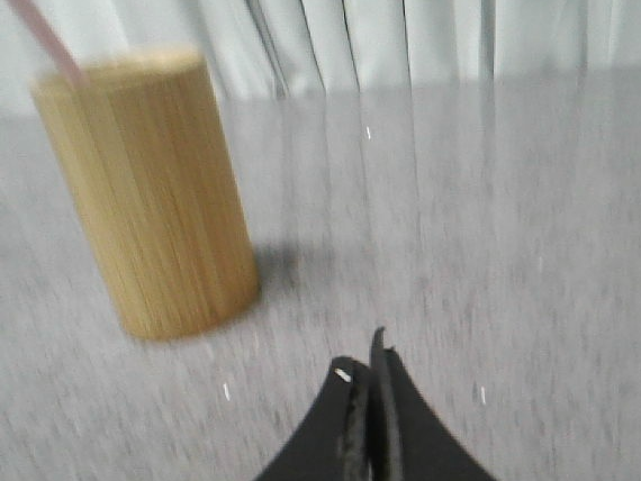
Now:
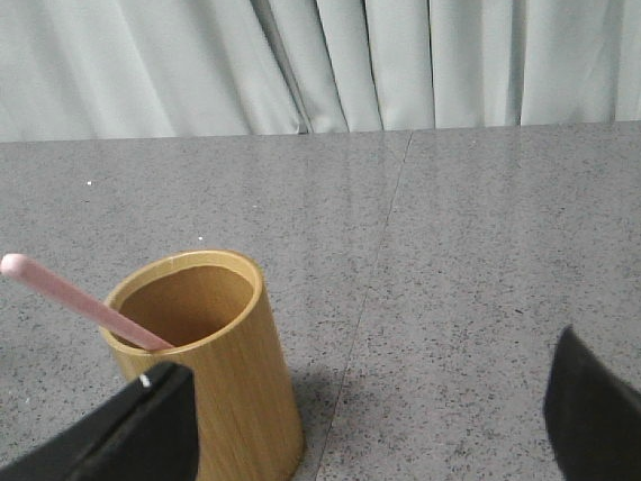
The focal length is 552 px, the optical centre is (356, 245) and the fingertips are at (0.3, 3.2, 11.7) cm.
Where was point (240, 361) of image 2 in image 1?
[177, 122]
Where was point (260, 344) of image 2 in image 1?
[201, 118]
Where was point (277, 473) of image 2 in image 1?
[225, 297]
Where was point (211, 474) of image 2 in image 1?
[149, 276]
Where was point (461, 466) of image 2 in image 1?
[425, 291]
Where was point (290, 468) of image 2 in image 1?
[242, 300]
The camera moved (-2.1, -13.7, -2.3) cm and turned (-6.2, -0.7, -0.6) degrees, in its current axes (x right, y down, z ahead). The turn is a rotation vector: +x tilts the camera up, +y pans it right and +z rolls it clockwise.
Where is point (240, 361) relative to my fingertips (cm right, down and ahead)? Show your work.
In image 1: (177, 122)
Lens distortion: small
Corrected for the turn = (177, 122) rotated by (6.2, 0.7, 0.6) degrees = (181, 56)
Disparity in y = 56 - 361 = -305 px
Pixels from centre = 56 - 245 = -189 px
Depth = (focal length × move down - pixels from centre × move ahead) / disparity = (552 × (-13.7) - (-189) × (-2.3)) / (-305) = (-7562.4 - 434.7) / (-305) = -7997.1 / (-305) = 26.2 cm
Right of the camera = (x - centre x) × depth / focal length = (240 - 356) × 26.2 / 552 = -5.5 cm
Down from the camera = (y - centre y) × depth / focal length = (361 - 245) × 26.2 / 552 = 5.5 cm
From the fingertips = (right, down, depth) - fingertips = (-5.5, 5.5, 26.2) - (0.3, 3.2, 11.7) = (-5.8, 2.3, 14.5) cm
Would closing now pinch that exact spot? no
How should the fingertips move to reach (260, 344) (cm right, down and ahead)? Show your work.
In image 1: (201, 118)
Lens distortion: small
Corrected for the turn = (201, 118) rotated by (6.2, 0.7, 0.6) degrees = (205, 52)
Disparity in y = 52 - 344 = -292 px
Pixels from centre = 52 - 245 = -193 px
Depth = (focal length × move down - pixels from centre × move ahead) / disparity = (552 × (-13.7) - (-193) × (-2.3)) / (-292) = (-7562.4 - 443.9) / (-292) = -8006.3 / (-292) = 27.4 cm
Right of the camera = (x - centre x) × depth / focal length = (260 - 356) × 27.4 / 552 = -4.8 cm
Down from the camera = (y - centre y) × depth / focal length = (344 - 245) × 27.4 / 552 = 4.9 cm
From the fingertips = (right, down, depth) - fingertips = (-4.8, 4.9, 27.4) - (0.3, 3.2, 11.7) = (-5.1, 1.7, 15.7) cm
Would closing now pinch that exact spot? no
